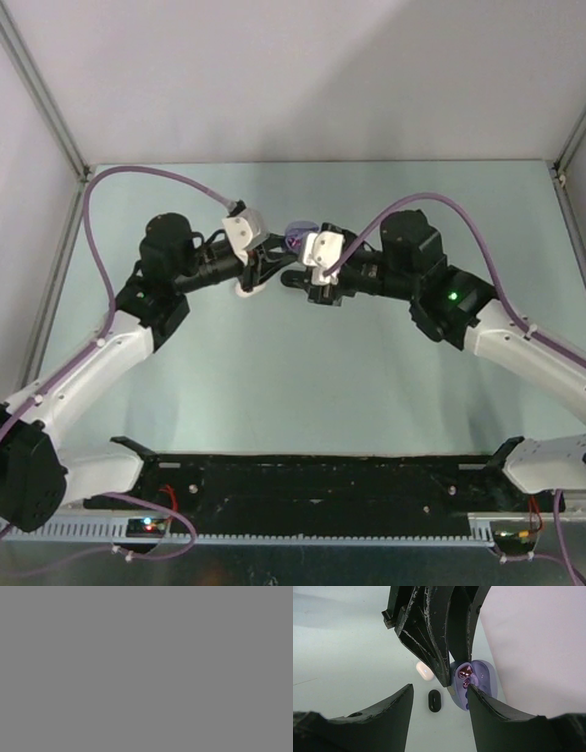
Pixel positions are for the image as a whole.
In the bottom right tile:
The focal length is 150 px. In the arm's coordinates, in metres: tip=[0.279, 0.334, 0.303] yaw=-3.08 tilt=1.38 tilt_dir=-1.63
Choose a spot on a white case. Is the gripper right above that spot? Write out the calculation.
White case: pixel (424, 670)
Spot straight below the gripper: (382, 720)
Offset right in the image ≈ 0.094 m
Offset up in the image ≈ 0.146 m
Image right, in the arm's axes = (cos(yaw), sin(yaw)) = (cos(-3.08), sin(-3.08)) = (-0.998, -0.062)
Image up, in the arm's axes = (-sin(yaw), cos(yaw)) = (0.062, -0.998)
Move = offset right × image right + offset up × image up = 0.094 × (-0.998, -0.062) + 0.146 × (0.062, -0.998) = (-0.085, -0.152) m
New position = tip + move = (0.279, 0.334) + (-0.085, -0.152) = (0.194, 0.182) m
Distance to move = √((-0.085)² + (-0.152)²) = 0.174 m
Lined up (within 0.02 m)? 0.174 ≥ 0.02, so no
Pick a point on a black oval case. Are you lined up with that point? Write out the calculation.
Black oval case: pixel (434, 700)
Spot straight below the gripper: (382, 720)
Offset right in the image ≈ 0.131 m
Offset up in the image ≈ 0.060 m
Image right, in the arm's axes = (cos(yaw), sin(yaw)) = (cos(-3.08), sin(-3.08)) = (-0.998, -0.062)
Image up, in the arm's axes = (-sin(yaw), cos(yaw)) = (0.062, -0.998)
Move = offset right × image right + offset up × image up = 0.131 × (-0.998, -0.062) + 0.060 × (0.062, -0.998) = (-0.127, -0.068) m
New position = tip + move = (0.279, 0.334) + (-0.127, -0.068) = (0.152, 0.266) m
Distance to move = √((-0.127)² + (-0.068)²) = 0.144 m
Lined up (within 0.02 m)? 0.144 ≥ 0.02, so no
